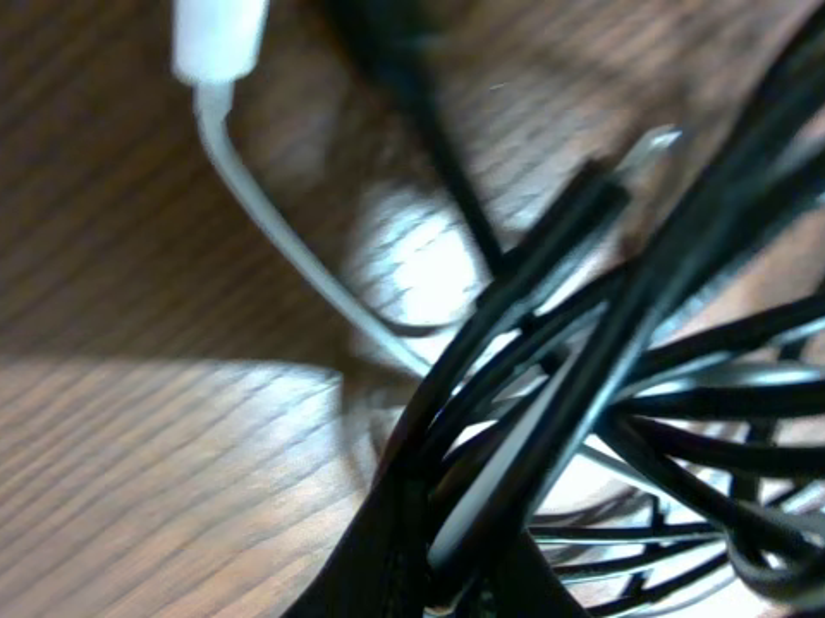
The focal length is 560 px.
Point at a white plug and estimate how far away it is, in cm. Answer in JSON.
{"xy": [219, 24], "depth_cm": 8.0}
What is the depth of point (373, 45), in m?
0.088
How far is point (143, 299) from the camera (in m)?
0.096
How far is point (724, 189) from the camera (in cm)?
7.6
